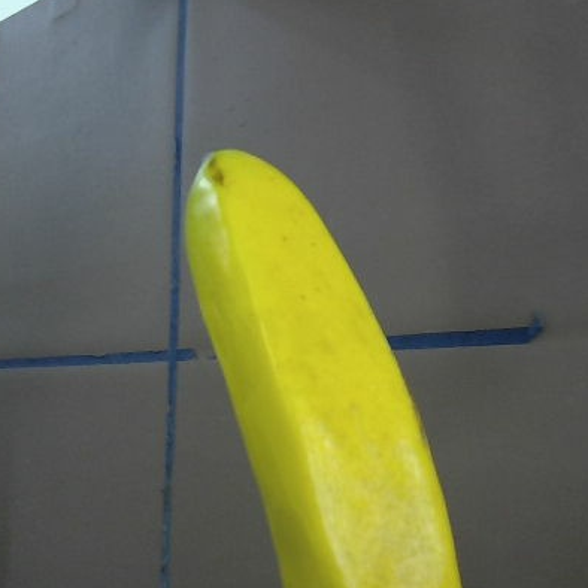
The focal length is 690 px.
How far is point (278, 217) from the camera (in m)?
0.148
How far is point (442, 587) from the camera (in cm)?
12.0
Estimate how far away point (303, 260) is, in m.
0.144
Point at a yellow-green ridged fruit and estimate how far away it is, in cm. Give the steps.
Location: (338, 448)
Endpoints: (246, 447), (412, 404)
Size in pixels = sqrt((412 - 246)^2 + (447 - 404)^2) = 171 px
Physical size ≈ 3.3 cm
Distance = focal length * physical size / size in pixels = 690 * 3.3 / 171 = 13.3 cm
